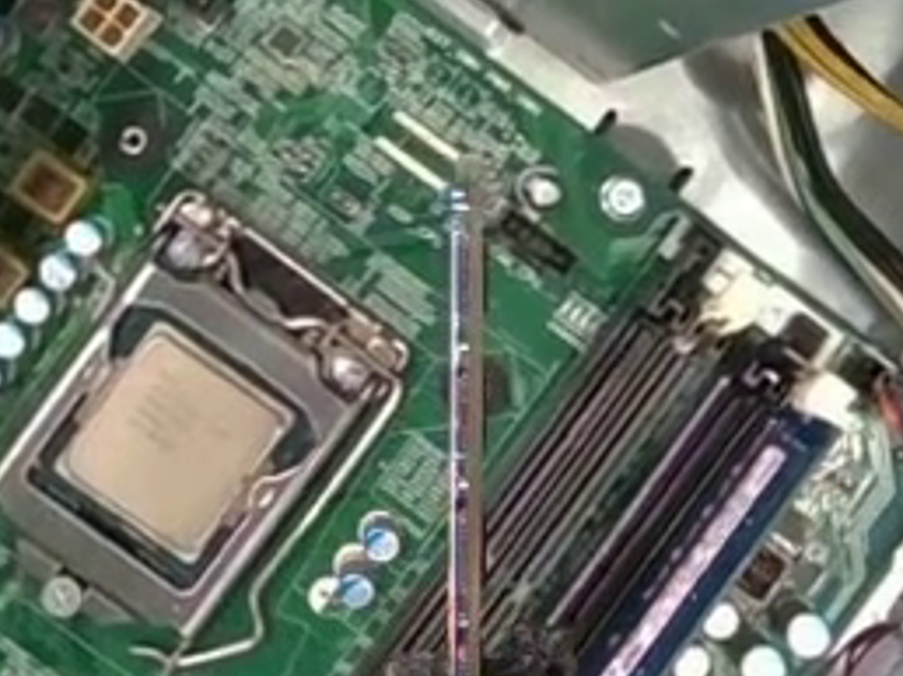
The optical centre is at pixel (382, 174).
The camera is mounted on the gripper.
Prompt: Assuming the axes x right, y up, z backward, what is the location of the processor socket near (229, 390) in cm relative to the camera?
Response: (-2.7, -3.8, -24.3)

